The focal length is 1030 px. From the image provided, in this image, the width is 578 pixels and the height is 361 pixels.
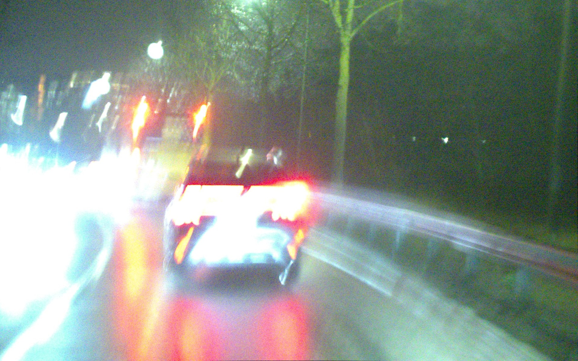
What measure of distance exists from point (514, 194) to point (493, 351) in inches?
1228

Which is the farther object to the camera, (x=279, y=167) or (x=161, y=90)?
(x=161, y=90)

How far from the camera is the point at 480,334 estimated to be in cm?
894

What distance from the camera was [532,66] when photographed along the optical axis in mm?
44975

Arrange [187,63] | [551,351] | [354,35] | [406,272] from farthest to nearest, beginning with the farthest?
[187,63] → [354,35] → [406,272] → [551,351]

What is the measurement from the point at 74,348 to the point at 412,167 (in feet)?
115

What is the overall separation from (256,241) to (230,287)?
0.63 meters

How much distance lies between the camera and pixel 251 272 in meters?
12.4

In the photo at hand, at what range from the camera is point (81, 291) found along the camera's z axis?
1191 cm

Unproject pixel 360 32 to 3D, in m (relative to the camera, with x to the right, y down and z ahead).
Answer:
(1.78, -3.48, 25.00)

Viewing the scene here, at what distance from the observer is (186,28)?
161 feet

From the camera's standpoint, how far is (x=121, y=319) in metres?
9.95

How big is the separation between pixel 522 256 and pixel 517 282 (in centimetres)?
164

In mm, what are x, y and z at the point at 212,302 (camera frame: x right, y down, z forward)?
(-884, 1486, 12280)

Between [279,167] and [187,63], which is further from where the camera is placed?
[187,63]

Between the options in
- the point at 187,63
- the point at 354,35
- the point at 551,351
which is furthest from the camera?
the point at 187,63

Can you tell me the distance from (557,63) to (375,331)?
39.3 metres

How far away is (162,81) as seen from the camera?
2384 inches

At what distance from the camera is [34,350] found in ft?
27.1

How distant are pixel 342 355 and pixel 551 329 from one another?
1988mm

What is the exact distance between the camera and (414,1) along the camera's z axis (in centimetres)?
2472

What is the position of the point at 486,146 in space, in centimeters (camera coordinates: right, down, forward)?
(746, -111, 3851)

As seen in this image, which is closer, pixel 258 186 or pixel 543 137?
pixel 258 186
